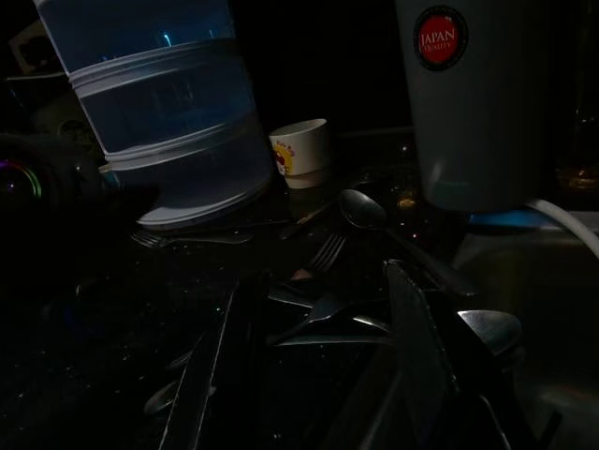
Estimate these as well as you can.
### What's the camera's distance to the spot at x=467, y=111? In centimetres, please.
It's 31.5cm away.

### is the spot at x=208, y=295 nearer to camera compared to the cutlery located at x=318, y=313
No.

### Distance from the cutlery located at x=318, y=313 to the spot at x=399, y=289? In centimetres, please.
About 17.6cm, straight-line.

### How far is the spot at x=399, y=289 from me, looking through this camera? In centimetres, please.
I'd estimate 9.9cm.

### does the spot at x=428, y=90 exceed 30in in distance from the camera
No.

